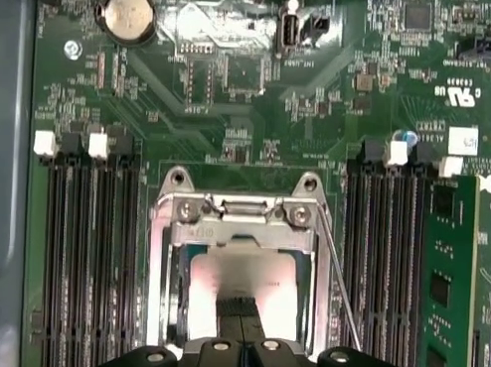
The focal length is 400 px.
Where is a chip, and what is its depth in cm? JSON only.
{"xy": [416, 12], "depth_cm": 16.8}
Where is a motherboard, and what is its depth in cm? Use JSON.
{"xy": [263, 90], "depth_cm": 16.7}
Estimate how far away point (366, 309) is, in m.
0.165
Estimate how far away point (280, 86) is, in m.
0.167
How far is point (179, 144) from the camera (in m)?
0.166
